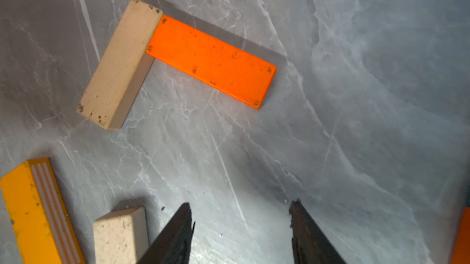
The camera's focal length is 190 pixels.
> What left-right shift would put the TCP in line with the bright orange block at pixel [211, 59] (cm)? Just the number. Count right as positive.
-2
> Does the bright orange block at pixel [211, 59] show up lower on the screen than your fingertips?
no
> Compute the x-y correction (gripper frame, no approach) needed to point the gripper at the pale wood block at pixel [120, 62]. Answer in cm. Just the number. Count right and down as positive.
(-9, -5)
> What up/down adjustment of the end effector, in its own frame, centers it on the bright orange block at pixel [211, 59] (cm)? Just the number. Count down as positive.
-6
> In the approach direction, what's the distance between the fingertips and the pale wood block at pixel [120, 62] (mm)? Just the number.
71
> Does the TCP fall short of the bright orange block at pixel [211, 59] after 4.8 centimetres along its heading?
yes
